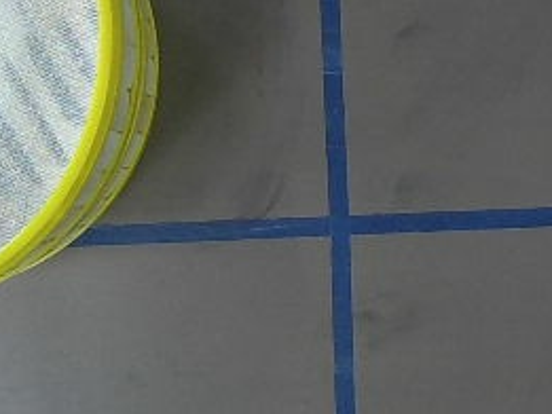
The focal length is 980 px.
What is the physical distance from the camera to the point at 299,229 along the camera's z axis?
1.610 ft

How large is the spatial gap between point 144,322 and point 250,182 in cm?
8.8

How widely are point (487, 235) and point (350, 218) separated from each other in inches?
2.77

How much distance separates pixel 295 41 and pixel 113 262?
14.3 cm

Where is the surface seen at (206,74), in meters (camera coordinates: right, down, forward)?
(-0.034, -0.065, 0.488)

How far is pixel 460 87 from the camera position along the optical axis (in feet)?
1.597

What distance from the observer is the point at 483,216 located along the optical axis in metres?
0.489

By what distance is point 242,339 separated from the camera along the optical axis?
1.618 feet

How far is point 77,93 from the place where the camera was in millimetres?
399

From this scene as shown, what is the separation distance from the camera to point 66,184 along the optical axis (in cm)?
36.4

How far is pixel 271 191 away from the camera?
1.608ft

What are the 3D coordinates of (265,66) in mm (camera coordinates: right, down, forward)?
(-5, -70, 488)

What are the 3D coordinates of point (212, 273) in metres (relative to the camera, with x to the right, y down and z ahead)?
(-0.032, 0.034, 0.492)

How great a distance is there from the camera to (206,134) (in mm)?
489

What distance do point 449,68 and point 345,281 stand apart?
0.119 meters

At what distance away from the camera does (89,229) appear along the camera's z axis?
0.492 metres

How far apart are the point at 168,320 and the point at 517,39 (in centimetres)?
22.5

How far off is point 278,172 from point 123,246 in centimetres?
8.5
